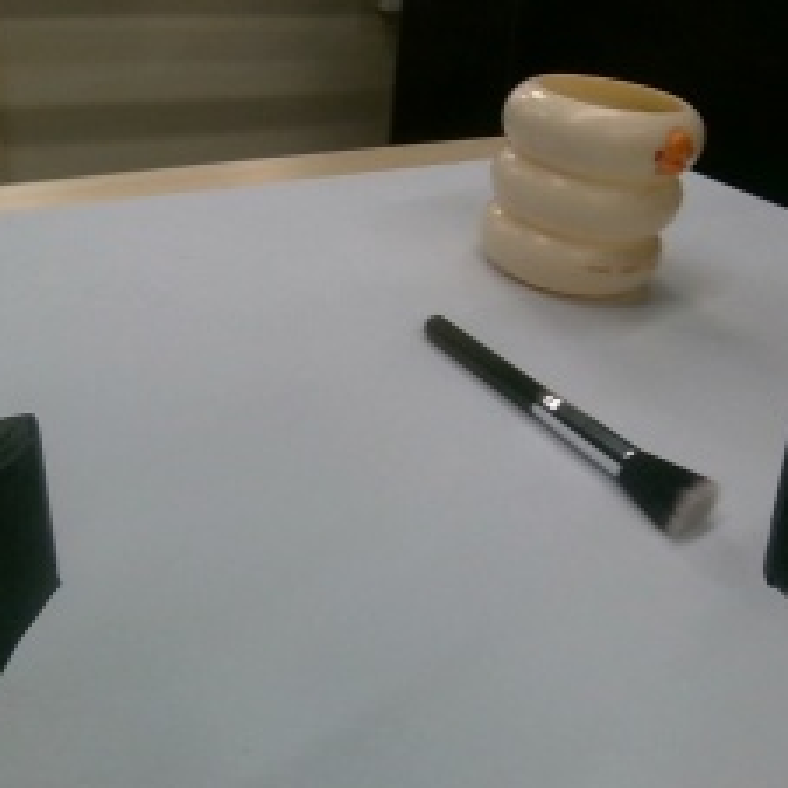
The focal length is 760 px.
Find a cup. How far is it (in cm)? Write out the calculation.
Position in the image: (604, 134)
Edge pixels: (492, 165), (680, 205)
Apparent span = sqrt((680 - 492)**2 + (205 - 165)**2) = 192 px
Actual span ~ 9.8 cm
Distance from the camera = focal length * actual span / apparent span = 760 * 9.8 / 192 = 38.8 cm
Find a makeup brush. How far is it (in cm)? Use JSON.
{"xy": [670, 492], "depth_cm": 26.2}
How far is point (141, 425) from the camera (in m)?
0.282
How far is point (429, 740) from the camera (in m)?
0.191
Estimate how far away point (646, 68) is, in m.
1.210
